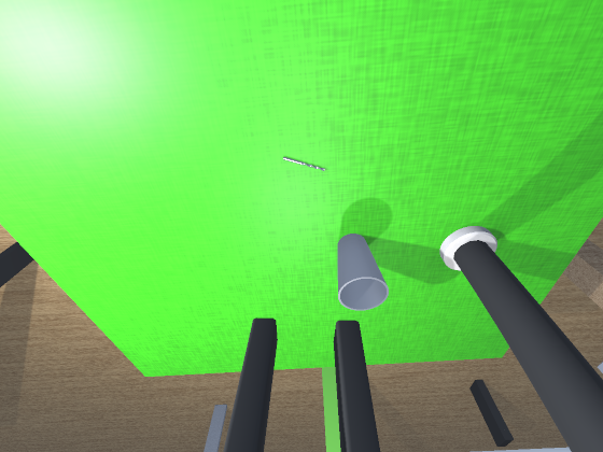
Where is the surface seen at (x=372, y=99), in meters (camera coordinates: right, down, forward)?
(0.089, -0.159, 0.333)

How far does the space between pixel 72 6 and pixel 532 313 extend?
61.8 centimetres

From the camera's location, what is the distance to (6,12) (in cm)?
29.3

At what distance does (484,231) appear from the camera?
427mm

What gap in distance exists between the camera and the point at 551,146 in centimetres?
36.3

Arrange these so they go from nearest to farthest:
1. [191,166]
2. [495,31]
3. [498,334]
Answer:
[495,31] < [191,166] < [498,334]

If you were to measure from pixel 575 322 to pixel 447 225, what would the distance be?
2.163 m

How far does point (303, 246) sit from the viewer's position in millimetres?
470

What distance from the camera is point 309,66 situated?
12.37 inches

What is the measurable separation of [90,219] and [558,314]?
8.055ft

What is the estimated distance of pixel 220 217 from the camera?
436 mm

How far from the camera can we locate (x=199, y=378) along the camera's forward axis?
2156 mm

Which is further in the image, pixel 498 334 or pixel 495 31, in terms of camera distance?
pixel 498 334

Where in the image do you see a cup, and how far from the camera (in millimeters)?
(356,268), 371 millimeters

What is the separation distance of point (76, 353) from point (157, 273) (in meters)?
2.135

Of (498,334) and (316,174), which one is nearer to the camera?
(316,174)

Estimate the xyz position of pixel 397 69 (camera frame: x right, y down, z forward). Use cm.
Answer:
(11.4, -18.5, 31.4)

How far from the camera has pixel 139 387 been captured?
2.253m
